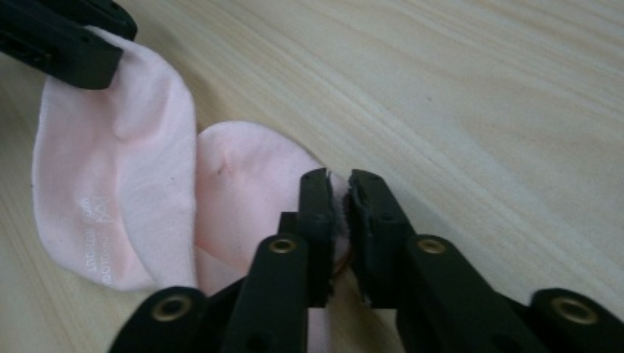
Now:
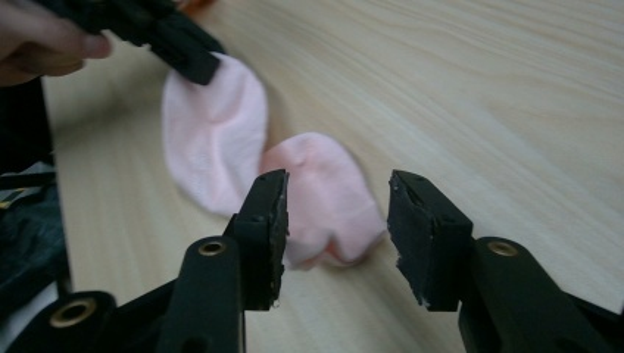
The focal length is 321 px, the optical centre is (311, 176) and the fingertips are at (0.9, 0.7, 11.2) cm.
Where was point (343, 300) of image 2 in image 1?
out of view
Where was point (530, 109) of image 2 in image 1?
[515, 127]
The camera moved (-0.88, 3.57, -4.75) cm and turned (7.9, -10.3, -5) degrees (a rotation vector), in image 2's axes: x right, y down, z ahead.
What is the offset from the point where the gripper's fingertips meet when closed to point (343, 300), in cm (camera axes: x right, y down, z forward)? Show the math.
In image 1: out of view, so can't triangulate
Depth by eye ≈ 13.6 cm
Right of the camera = (x − centre x) × depth / focal length = (343 − 311) × 13.6 / 321 = 1.4 cm
Down from the camera = (y − centre y) × depth / focal length = (300 − 176) × 13.6 / 321 = 5.3 cm
Offset = (right, down, depth) − fingertips = (1.4, 5.3, 13.6) − (0.9, 0.7, 11.2) = (0.5, 4.6, 2.4) cm
Between the fingers? no
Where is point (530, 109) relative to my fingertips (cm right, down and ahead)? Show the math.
In image 1: (515, 127)
Lens distortion: small
With the camera's turn undone = (515, 127) rotated by (-7.9, 10.3, 5) degrees = (607, 191)
Shift in y = 191 − 109 = 82 px
Pixels from centre = 191 − 176 = 15 px
Depth = (focal length × move down − pixels from centre × move ahead) / shift = (321 × 3.57 − 15 × (-4.75)) / 82 = (1145.97 − (-71.25)) / 82 = 1217.22 / 82 = 14.8 cm
Right of the camera = (x − centre x) × depth / focal length = (530 − 311) × 14.8 / 321 = 10.1 cm
Down from the camera = (y − centre y) × depth / focal length = (109 − 176) × 14.8 / 321 = -3.1 cm
Offset = (right, down, depth) − fingertips = (10.1, -3.1, 14.8) − (0.9, 0.7, 11.2) = (9.2, -3.8, 3.6) cm
Between the fingers? no
